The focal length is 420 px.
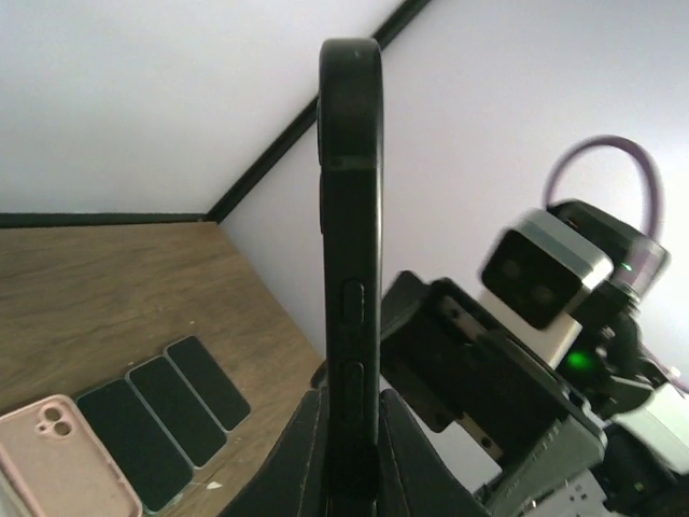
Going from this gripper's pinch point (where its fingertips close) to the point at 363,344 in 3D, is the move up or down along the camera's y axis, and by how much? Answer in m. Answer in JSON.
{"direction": "up", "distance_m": 0.023}

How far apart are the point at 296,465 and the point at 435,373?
180 mm

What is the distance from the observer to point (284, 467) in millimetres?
61

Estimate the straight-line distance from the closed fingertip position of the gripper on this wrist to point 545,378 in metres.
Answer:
0.140

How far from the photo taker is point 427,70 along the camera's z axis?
82.9 centimetres

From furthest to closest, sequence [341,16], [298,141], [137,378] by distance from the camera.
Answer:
[298,141] > [341,16] > [137,378]

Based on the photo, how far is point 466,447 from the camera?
88.2 cm

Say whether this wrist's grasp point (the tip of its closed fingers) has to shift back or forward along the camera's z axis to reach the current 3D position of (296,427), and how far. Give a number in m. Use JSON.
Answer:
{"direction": "back", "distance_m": 0.022}

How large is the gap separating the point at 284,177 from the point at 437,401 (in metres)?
0.787

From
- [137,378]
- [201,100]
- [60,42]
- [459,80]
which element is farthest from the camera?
[459,80]

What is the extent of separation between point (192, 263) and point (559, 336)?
0.697 metres

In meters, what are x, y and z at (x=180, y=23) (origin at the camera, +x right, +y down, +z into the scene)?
(-0.203, -0.287, 0.502)

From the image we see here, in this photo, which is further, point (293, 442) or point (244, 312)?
point (244, 312)

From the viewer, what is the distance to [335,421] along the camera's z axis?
0.205 ft

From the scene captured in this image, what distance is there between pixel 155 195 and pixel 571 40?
0.803 m

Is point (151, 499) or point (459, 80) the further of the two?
point (459, 80)

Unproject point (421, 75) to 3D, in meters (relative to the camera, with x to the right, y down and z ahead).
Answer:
(0.144, -0.370, 0.835)

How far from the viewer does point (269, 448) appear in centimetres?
60.9

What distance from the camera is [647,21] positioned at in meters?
0.710

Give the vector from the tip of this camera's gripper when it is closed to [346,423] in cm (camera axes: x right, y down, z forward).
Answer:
(-0.1, -1.1, -3.3)

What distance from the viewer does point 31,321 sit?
469 millimetres

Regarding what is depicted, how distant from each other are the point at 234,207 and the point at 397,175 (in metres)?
0.388

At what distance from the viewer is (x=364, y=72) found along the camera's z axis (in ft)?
0.171

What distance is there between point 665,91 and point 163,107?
0.817 metres

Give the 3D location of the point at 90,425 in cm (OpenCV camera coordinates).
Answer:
(-26.7, 17.0, 43.3)

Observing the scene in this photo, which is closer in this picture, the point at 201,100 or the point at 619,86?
the point at 201,100

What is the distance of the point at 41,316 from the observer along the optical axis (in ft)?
1.582
